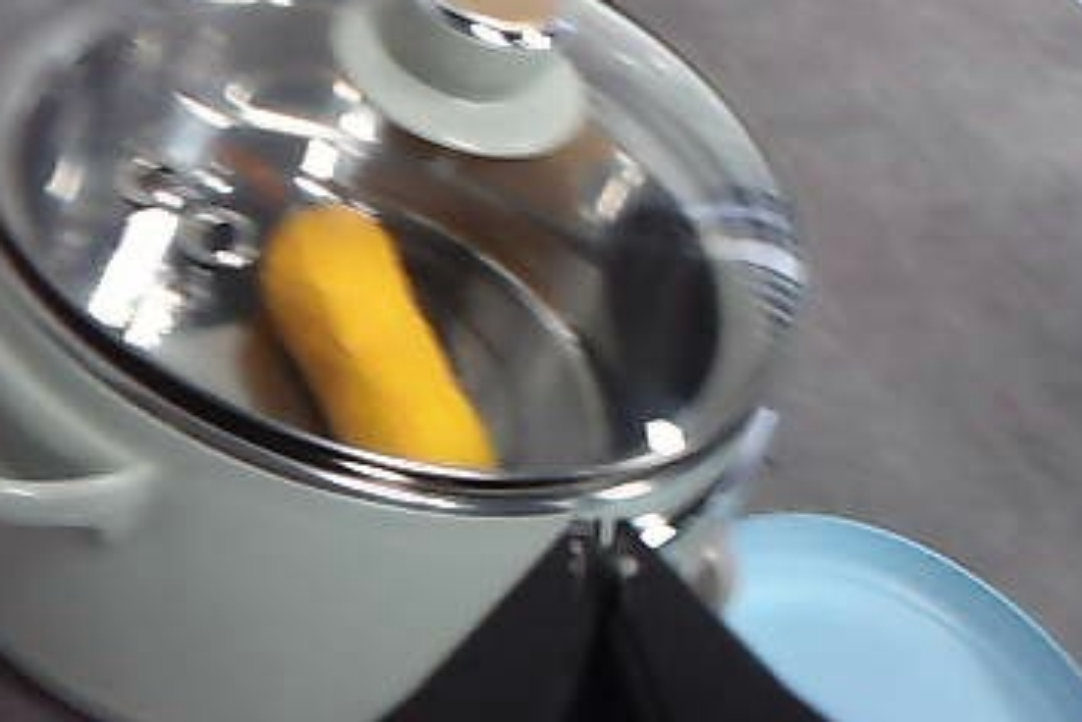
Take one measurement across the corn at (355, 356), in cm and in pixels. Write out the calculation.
Actual size ≈ 4.2 cm
Edge pixels: (303, 383), (426, 322)
Apparent size = √((426 − 303)² + (383 − 322)²) = 137 px
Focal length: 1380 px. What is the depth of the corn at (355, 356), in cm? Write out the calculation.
Distance = focal length × actual size / apparent size = 1380 × 4.2 / 137 = 42.3 cm
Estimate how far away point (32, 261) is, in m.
0.316
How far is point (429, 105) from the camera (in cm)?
36.3
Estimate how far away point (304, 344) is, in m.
0.429
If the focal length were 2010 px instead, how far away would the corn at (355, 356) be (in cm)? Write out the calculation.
Distance = focal length × actual size / apparent size = 2010 × 4.2 / 137 = 61.6 cm
